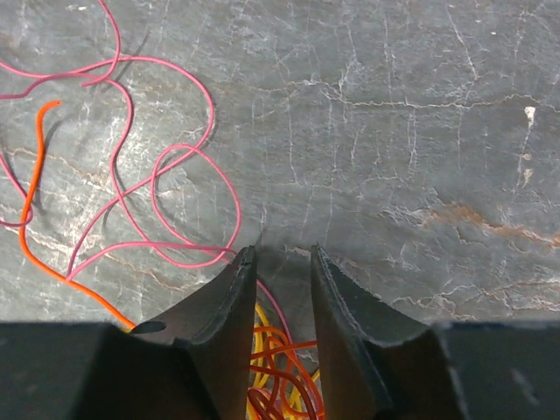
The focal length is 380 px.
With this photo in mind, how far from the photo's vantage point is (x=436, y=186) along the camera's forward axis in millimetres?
154

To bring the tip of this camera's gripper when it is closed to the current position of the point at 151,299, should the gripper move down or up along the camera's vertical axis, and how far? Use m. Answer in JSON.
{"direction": "down", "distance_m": 0.019}

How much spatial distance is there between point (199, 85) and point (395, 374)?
0.133 metres

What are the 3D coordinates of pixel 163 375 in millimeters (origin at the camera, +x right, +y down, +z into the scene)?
(-15, 21, 48)

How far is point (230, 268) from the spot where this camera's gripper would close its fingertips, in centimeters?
3.5

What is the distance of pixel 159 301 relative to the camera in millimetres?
157

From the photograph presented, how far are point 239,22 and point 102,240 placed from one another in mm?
103

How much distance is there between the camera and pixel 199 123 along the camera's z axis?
15.1 cm

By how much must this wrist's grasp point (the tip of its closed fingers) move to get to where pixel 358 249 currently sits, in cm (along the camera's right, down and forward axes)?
(3.1, -0.1, 0.6)

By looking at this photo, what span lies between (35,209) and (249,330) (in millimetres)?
105

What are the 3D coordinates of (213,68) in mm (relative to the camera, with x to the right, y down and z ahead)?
(-26, -56, 149)

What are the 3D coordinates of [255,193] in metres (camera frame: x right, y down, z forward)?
(-0.010, -0.007, 0.154)

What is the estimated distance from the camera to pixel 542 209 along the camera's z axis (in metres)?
0.155

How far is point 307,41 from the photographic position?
14.9 cm

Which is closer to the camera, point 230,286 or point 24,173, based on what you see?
point 230,286

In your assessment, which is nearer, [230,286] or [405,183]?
[230,286]

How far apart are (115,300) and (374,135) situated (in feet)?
0.413

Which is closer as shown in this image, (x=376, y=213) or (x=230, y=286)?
(x=230, y=286)

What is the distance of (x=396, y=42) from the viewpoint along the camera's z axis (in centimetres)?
14.9

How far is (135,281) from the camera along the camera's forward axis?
156 mm

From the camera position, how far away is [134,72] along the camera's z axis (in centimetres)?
14.9

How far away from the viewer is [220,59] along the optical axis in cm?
14.9

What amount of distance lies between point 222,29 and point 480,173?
11.9cm

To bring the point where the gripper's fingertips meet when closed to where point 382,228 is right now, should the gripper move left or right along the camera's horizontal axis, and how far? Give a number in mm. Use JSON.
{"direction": "right", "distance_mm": 41}

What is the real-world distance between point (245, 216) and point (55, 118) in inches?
3.33
